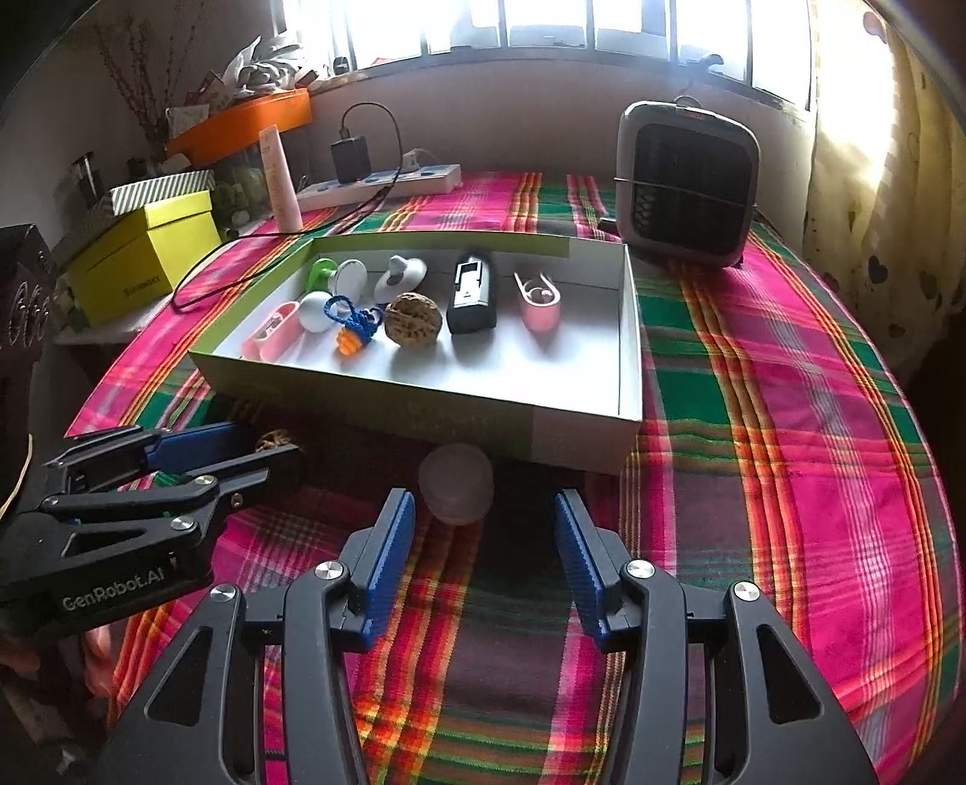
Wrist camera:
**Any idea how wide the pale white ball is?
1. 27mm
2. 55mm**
1. 27mm

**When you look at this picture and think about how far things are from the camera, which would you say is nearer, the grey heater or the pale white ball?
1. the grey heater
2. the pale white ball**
2. the pale white ball

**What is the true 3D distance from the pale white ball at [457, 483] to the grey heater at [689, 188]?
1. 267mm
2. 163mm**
1. 267mm

